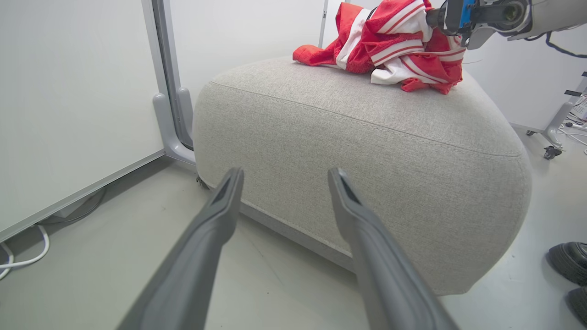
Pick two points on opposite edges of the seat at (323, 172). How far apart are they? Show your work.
Actual size ≈ 54.1 cm
Edges: (196, 161), (531, 191)
Size in pixels = √((531 - 196)² + (191 - 161)²) = 336 px
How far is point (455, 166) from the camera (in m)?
0.255
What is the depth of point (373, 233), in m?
0.067
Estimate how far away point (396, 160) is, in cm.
27.7
